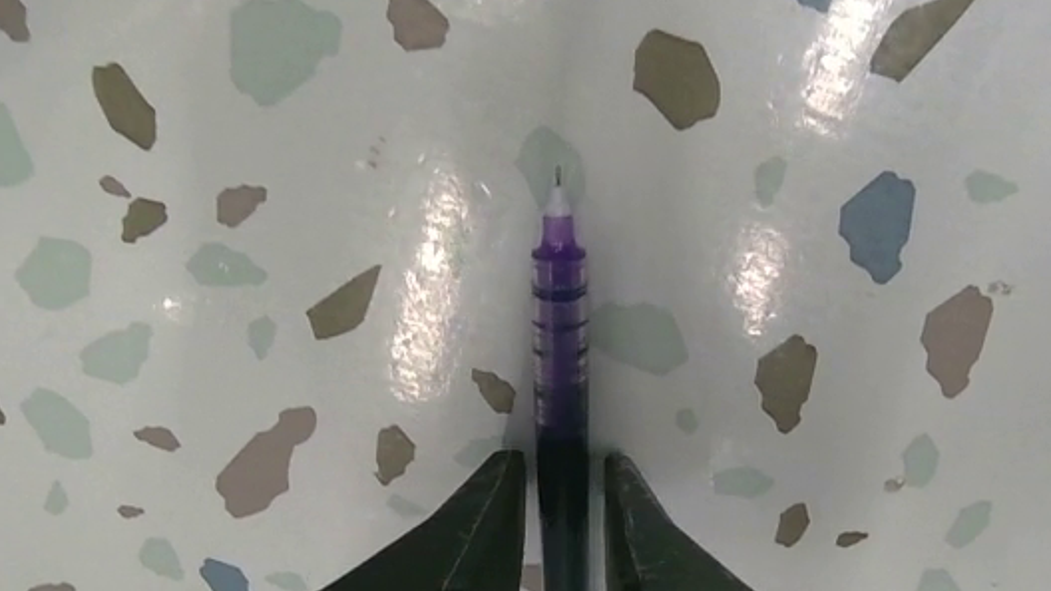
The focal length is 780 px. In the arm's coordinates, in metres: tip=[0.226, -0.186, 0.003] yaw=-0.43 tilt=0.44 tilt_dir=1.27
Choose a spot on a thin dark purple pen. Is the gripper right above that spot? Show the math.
Thin dark purple pen: at (558, 319)
Where the gripper would land: (563, 470)
Gap right in the picture ≈ 0.000 m
Gap up in the picture ≈ 0.032 m
Picture right, in the arm's axes = (cos(yaw), sin(yaw)) = (cos(-0.43), sin(-0.43)) = (0.909, -0.417)
Picture up, in the arm's axes = (-sin(yaw), cos(yaw)) = (0.417, 0.909)
Move = gap right × picture right + gap up × picture up = 0.000 × (0.909, -0.417) + 0.032 × (0.417, 0.909) = (0.013, 0.029) m
Goal = tip + move = (0.226, -0.186) + (0.013, 0.029) = (0.239, -0.157) m
Length of the move = √(0.013² + 0.029²) = 0.032 m
Lined up (within 0.02 m)? 0.032 ≥ 0.02, so no
